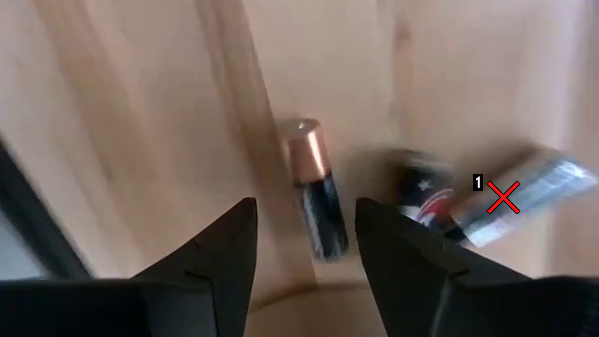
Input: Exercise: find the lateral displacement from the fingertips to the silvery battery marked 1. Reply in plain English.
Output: It comes to 6.2 cm to the right.
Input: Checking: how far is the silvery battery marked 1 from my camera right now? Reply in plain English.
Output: I'd say 10.6 cm.
